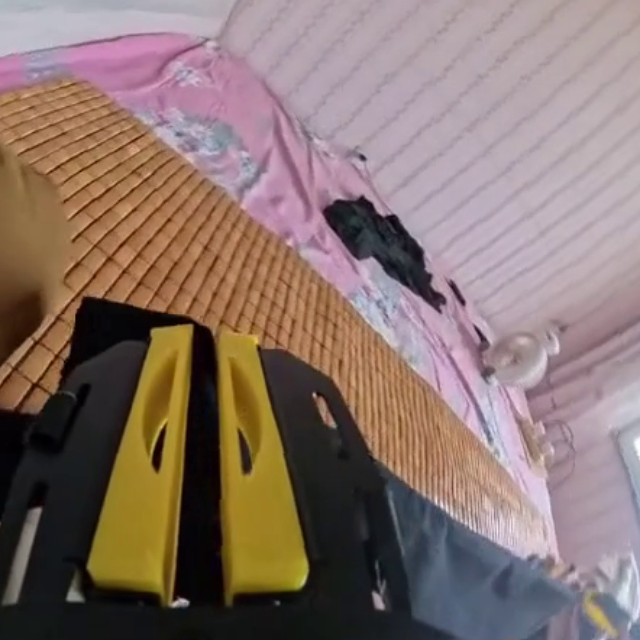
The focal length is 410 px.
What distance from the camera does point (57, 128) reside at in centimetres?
52.8

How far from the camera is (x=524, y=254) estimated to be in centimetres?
218.1

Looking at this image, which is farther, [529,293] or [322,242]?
[529,293]

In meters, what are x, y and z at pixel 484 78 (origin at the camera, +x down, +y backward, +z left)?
(-1.094, -1.688, -0.829)

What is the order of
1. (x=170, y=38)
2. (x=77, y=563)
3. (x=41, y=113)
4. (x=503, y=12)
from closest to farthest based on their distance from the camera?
(x=77, y=563) → (x=41, y=113) → (x=170, y=38) → (x=503, y=12)

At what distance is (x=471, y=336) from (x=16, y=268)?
1870 mm

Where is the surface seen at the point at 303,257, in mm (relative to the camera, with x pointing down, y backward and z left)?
(-143, -928, 35)

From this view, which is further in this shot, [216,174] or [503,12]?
[503,12]

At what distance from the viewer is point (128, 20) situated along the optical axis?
32.09 inches

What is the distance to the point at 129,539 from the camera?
0.06m

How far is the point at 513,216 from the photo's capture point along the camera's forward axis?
2069 millimetres

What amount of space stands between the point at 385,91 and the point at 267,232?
132.6 cm

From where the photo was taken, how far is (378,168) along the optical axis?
1.98 metres

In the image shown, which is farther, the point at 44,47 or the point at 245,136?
the point at 245,136

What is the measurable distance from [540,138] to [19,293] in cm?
226.0

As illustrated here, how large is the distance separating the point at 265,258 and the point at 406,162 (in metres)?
1.43

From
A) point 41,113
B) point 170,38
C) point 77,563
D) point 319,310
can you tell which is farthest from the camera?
point 170,38

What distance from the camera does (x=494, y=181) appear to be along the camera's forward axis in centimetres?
197.2

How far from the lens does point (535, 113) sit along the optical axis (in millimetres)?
1752

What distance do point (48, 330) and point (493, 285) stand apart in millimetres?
2354

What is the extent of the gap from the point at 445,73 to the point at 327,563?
2.10m

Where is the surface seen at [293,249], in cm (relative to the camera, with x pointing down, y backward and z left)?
(-15.7, -90.9, 5.7)

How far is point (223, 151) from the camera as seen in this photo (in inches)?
37.85
